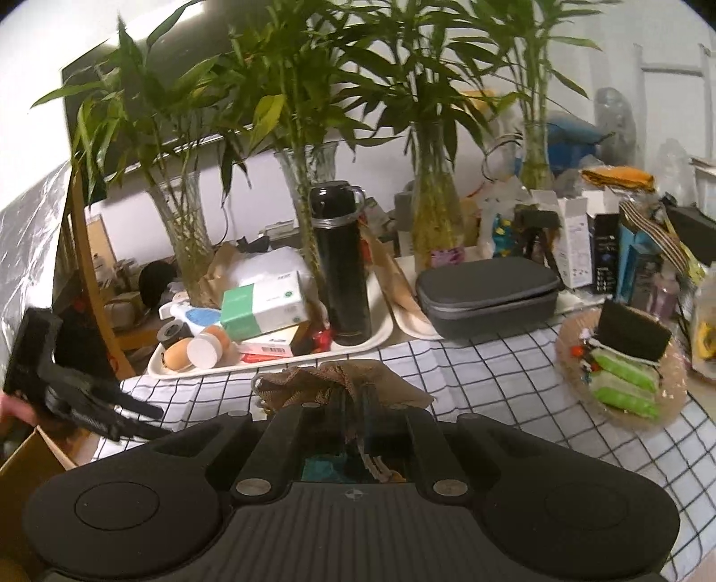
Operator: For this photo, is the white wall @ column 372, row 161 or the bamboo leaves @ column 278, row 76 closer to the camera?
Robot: bamboo leaves
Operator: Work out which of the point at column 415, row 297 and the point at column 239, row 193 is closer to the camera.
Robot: point at column 415, row 297
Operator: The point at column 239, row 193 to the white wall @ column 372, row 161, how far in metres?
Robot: 0.465
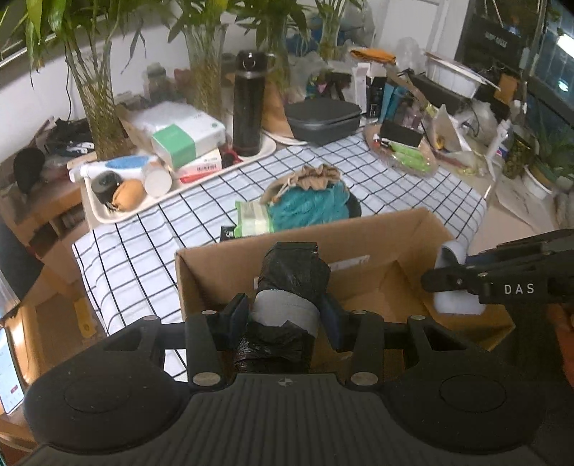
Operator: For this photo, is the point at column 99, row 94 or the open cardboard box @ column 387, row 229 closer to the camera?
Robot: open cardboard box @ column 387, row 229
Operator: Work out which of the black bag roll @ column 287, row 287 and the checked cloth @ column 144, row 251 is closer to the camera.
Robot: black bag roll
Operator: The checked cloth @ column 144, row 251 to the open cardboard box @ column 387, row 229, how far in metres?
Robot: 0.358
